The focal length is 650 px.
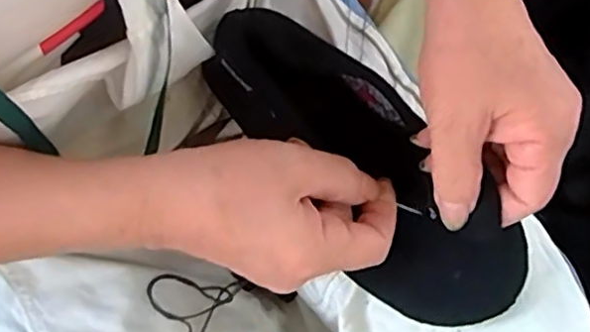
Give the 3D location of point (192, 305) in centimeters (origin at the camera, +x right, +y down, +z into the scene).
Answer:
(-6.2, 8.5, 39.7)

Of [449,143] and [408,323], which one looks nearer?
[449,143]

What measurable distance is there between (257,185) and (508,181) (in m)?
0.12

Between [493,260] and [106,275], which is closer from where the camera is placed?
[493,260]

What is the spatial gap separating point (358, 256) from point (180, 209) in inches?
3.47

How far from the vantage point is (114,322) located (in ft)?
1.25

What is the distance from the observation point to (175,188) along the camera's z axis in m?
0.30

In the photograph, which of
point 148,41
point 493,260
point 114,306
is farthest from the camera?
point 114,306

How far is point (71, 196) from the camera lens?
0.29 metres

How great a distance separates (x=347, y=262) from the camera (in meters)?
0.31

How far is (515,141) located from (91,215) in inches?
7.79

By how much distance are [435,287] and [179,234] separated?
13.8cm

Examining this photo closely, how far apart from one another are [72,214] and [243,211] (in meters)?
0.08

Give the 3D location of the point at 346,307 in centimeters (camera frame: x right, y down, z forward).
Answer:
(3.1, 8.5, 39.1)

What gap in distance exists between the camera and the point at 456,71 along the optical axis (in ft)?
0.97

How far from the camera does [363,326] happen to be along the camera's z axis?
399 mm

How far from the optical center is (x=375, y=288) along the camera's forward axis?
356mm

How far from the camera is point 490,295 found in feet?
1.12

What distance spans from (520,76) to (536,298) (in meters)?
0.14

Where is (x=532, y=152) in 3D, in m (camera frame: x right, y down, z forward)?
(0.110, -0.006, 0.298)

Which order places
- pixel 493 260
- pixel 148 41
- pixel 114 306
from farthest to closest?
pixel 114 306 → pixel 493 260 → pixel 148 41

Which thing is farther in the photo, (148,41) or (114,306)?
(114,306)

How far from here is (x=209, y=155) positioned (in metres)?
0.30
